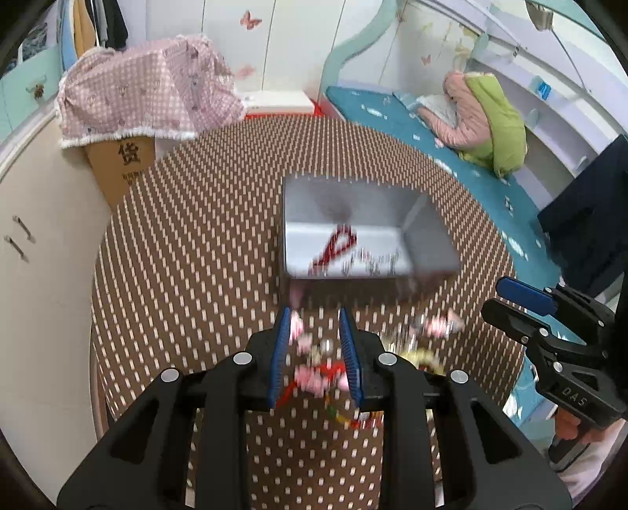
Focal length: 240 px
Q: From the camera, how far is the point at (x=519, y=268)? Give it in millimetres.
A: Its depth is about 693 mm.
Q: How far does the camera sit from the point at (x=400, y=303)? Give it in millimetres.
A: Looks like 213 mm.
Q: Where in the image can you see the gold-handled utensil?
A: This photo doesn't show any gold-handled utensil.
Q: Give the pixel coordinates of the grey box.
A: (x=353, y=219)
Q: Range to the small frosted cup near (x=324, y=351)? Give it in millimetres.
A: This photo doesn't show any small frosted cup.
Q: Where in the image can you see the round table?
A: (x=196, y=242)
